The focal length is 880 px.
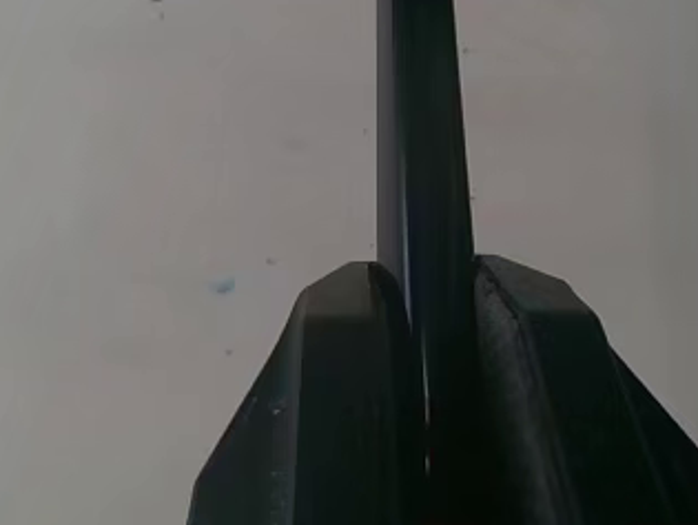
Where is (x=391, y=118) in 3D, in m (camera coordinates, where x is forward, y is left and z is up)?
(0.101, -0.005, 0.017)

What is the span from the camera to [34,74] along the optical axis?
19.5cm

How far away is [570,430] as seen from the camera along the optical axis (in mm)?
66

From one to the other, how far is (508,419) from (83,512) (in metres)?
0.093

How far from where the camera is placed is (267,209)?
17.5 centimetres

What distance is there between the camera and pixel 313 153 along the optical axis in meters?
0.183

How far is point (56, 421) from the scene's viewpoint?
0.151 m

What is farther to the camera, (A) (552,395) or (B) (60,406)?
(B) (60,406)

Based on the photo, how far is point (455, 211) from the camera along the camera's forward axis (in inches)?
3.69

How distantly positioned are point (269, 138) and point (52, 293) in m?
0.055

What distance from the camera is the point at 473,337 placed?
87 millimetres

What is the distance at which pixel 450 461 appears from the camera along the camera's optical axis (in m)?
0.081

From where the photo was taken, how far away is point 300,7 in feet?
0.676

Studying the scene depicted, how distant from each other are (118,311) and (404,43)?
8.4 centimetres

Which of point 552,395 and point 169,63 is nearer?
point 552,395

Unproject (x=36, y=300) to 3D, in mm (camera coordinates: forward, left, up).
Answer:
(164, 59, -7)

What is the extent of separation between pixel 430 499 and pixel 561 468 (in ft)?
0.063

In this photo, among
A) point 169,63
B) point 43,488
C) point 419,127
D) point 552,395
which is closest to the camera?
point 552,395

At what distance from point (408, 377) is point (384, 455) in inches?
0.80

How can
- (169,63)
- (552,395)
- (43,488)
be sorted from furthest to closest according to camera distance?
(169,63)
(43,488)
(552,395)

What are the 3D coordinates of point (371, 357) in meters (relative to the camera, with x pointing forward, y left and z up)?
(0.072, -0.002, -0.008)

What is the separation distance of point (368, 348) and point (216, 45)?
5.61 inches
